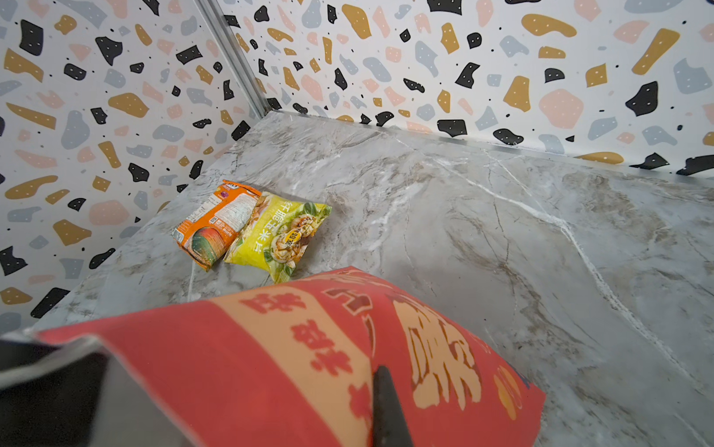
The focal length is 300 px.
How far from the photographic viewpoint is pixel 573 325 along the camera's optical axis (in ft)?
0.994

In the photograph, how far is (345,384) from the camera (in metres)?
0.072

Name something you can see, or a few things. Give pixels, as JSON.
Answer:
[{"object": "paper bag", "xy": [276, 364]}]

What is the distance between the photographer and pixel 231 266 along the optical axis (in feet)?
1.606

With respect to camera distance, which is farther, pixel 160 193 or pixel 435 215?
pixel 160 193

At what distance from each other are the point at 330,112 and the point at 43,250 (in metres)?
0.598

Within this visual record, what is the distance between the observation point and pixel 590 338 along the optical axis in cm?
29.2

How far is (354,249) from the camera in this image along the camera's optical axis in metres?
0.443

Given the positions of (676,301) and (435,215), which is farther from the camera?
(435,215)

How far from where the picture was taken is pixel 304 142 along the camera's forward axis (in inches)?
25.79

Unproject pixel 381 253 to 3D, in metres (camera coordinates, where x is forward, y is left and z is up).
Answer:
(0.425, -0.037, -0.039)

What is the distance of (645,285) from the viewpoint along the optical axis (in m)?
0.305

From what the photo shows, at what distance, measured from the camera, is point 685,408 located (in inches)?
9.58

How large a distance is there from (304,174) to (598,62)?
48.0 centimetres

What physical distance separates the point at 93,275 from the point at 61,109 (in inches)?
10.95

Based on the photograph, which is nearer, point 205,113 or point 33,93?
point 33,93

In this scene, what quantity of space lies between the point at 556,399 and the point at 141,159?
31.32 inches

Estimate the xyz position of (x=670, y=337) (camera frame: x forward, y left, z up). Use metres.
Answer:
(0.274, -0.303, -0.102)
